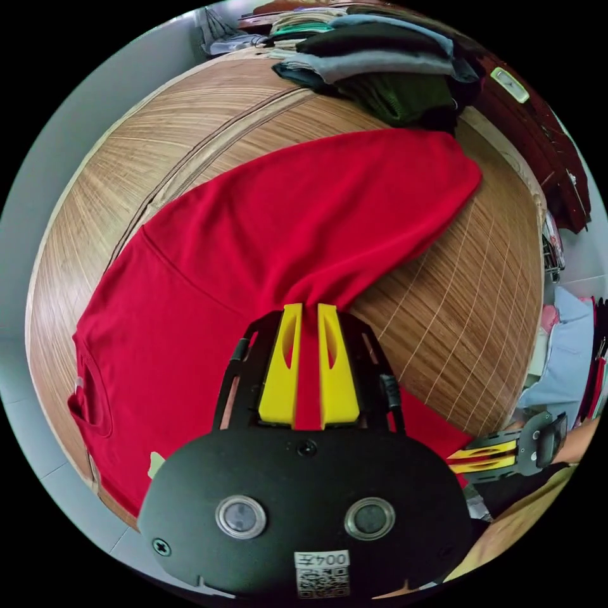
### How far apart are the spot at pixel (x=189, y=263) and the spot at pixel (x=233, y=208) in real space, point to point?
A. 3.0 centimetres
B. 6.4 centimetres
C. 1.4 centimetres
B.

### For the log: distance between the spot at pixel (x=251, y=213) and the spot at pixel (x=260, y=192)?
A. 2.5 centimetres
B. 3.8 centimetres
A.

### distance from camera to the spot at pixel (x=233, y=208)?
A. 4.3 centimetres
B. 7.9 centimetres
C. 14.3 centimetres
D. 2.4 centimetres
C.

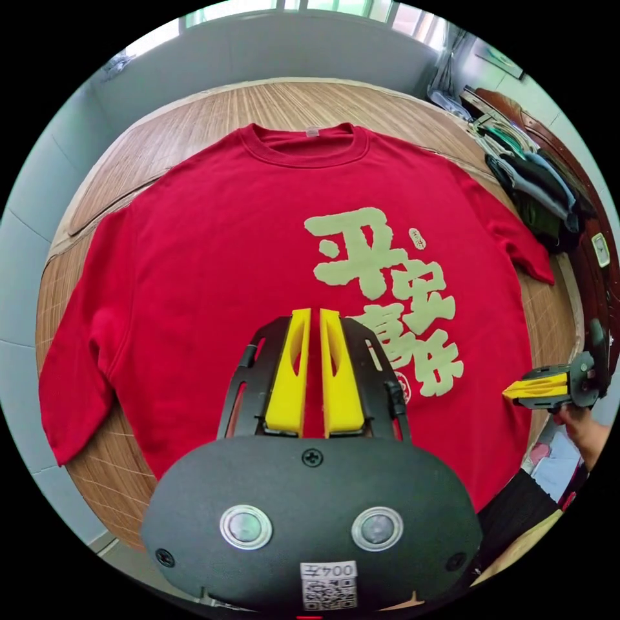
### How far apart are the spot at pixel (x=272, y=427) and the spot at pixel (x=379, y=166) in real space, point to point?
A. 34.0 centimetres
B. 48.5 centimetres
A.

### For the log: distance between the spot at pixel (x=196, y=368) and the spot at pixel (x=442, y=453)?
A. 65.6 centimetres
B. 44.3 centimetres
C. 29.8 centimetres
C.

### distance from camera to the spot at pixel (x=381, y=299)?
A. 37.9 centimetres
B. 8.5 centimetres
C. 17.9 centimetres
C.

